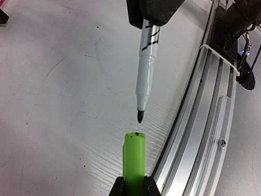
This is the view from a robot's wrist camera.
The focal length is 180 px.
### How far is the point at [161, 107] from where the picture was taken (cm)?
approximately 23.1 centimeters

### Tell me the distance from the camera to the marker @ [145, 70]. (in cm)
approximately 8.9 centimeters

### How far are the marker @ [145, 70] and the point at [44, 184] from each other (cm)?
approximately 15.5 centimeters

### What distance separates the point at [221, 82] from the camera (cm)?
approximately 27.8 centimeters

